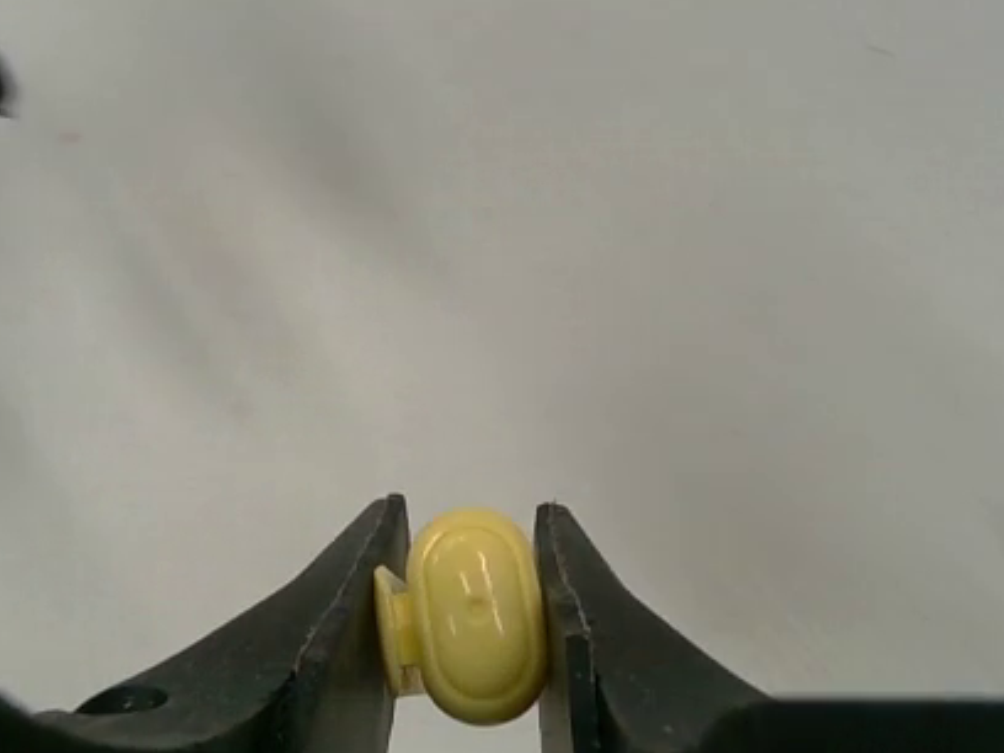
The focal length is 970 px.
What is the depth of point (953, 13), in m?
0.431
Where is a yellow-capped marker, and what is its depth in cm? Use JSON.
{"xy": [466, 623], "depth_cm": 11.2}
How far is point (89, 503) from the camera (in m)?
0.428
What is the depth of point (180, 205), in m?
0.474
